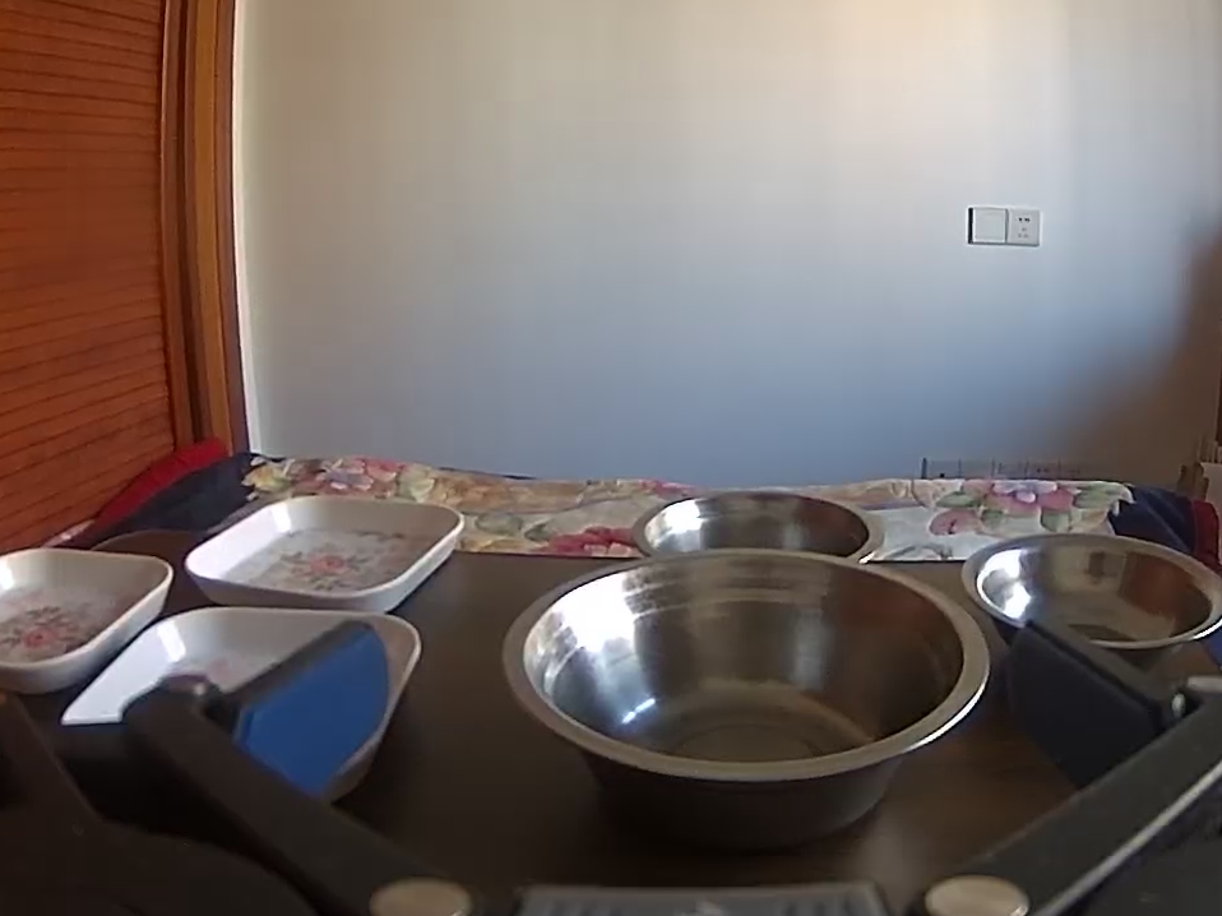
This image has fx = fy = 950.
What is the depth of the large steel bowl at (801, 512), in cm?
49.5
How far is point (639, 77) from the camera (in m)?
2.087
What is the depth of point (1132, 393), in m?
2.104
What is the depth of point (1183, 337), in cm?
206.4
